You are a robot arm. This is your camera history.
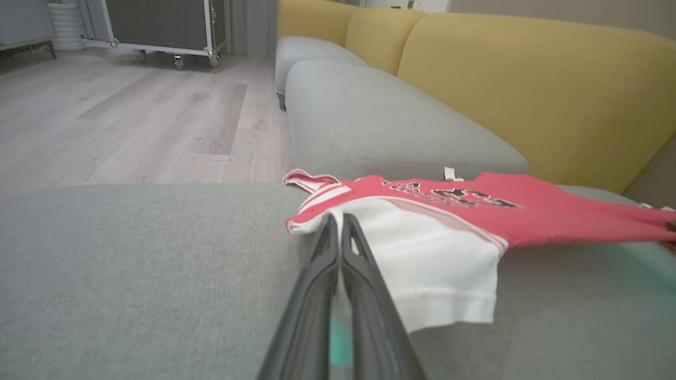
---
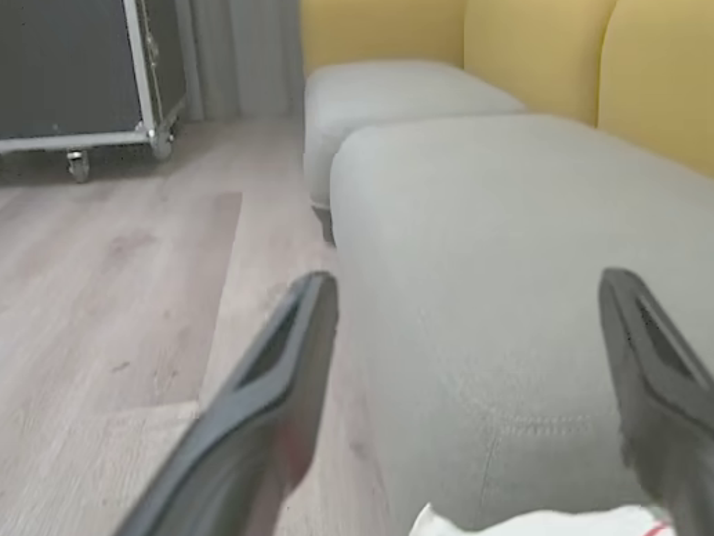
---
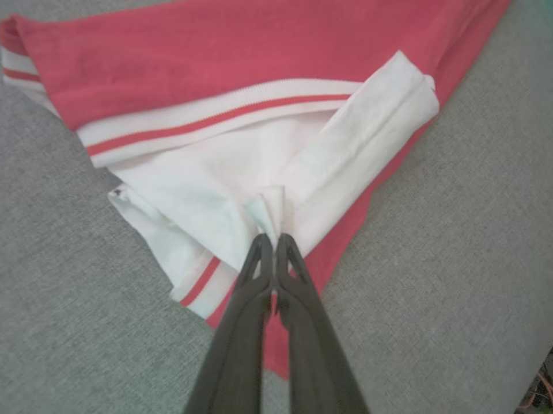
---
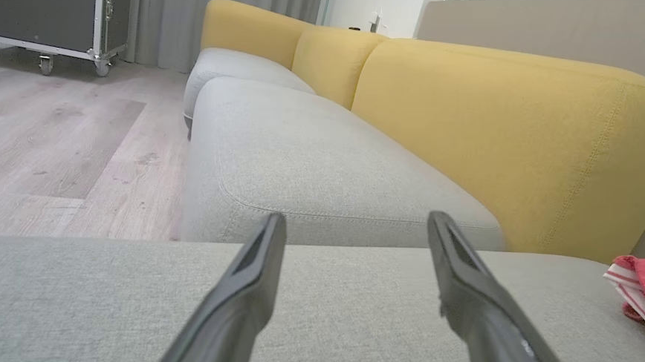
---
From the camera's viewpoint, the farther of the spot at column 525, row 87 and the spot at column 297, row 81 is the spot at column 297, row 81.
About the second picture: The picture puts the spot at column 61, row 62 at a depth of 2.25 m.
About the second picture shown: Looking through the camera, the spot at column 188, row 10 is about 3.23 m away.
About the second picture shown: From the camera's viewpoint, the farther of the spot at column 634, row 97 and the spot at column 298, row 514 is the spot at column 634, row 97.
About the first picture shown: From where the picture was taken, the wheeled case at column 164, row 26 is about 1.84 m away.
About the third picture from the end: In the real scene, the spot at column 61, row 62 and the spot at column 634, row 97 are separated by 1.78 m, point to point.
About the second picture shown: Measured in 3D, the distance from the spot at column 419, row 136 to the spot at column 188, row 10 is 2.38 m.
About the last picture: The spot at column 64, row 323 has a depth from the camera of 0.20 m.
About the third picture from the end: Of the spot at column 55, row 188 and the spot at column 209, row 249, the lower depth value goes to the spot at column 209, row 249.
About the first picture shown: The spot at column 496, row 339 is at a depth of 0.18 m.
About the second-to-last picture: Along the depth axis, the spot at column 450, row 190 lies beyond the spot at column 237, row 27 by 0.04 m.
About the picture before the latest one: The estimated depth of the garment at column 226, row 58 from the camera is 0.13 m.
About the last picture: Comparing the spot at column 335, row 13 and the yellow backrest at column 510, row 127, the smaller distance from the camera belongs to the yellow backrest at column 510, row 127.
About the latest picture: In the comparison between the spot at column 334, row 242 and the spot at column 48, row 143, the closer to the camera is the spot at column 334, row 242.
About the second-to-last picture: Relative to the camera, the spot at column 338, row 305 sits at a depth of 0.14 m.
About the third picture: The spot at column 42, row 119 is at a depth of 0.13 m.
